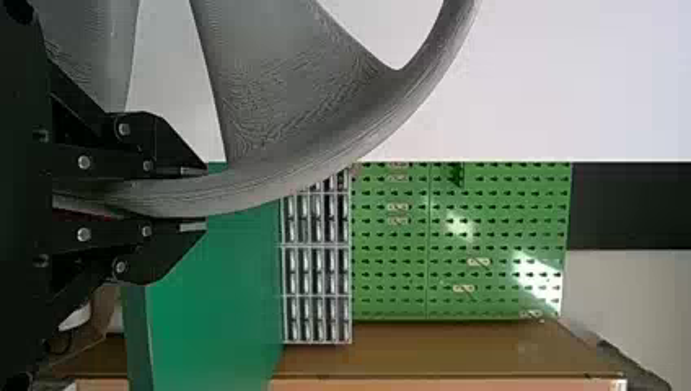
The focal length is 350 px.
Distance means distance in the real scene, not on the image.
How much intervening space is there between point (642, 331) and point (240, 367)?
5.059 feet

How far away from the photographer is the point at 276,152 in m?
0.14

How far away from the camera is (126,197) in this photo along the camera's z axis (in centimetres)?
11.5

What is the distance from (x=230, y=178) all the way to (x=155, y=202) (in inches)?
1.00

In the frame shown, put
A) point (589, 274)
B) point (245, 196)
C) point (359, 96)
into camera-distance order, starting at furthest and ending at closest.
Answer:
point (589, 274), point (359, 96), point (245, 196)

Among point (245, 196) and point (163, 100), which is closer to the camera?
point (245, 196)

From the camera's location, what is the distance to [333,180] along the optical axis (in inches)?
42.27

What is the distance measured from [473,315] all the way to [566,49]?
43.96 inches

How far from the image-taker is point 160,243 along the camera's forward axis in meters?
0.13

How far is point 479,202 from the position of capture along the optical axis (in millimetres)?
1220

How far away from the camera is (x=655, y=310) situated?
1.36m

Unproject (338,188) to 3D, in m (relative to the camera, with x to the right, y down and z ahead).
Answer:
(-0.028, -0.033, 1.080)

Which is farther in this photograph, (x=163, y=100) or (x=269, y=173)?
(x=163, y=100)

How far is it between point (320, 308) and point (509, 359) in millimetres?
618

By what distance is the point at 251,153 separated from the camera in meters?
0.14

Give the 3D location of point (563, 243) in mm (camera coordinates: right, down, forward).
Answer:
(757, 157, 1224)

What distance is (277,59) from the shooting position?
0.15 m

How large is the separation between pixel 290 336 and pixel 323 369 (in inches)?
5.95

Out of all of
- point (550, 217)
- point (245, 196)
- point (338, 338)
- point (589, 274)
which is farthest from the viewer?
point (589, 274)

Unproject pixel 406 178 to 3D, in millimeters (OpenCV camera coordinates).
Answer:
(205, -71, 1218)

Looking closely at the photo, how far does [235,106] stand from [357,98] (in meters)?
0.05

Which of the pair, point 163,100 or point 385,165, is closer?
point 163,100

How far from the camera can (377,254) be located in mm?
1253
